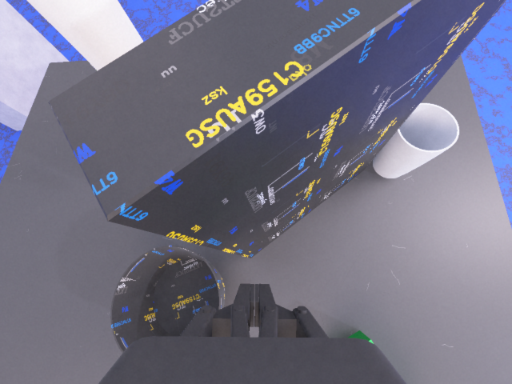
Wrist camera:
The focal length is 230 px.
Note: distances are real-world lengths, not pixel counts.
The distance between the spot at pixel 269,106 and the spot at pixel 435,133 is 270 millimeters.
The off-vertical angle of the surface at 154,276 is 11°.
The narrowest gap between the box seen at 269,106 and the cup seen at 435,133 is 6 millimeters.
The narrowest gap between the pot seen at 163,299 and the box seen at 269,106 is 31 millimeters.
